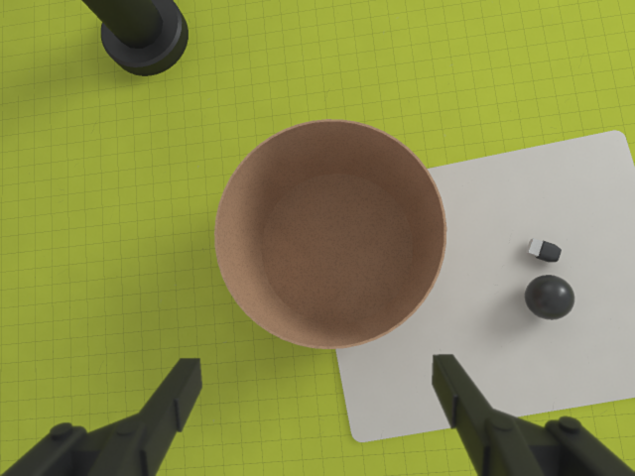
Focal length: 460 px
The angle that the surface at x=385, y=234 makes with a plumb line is 90 deg.
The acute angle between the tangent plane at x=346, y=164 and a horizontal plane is 78 deg.
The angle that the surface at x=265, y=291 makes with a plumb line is 12 deg.
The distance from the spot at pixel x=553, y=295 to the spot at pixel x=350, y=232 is 0.18m.
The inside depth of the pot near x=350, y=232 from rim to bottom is 0.11m.
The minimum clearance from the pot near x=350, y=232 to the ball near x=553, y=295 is 0.09m.
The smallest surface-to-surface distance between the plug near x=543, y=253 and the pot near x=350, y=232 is 0.10m.
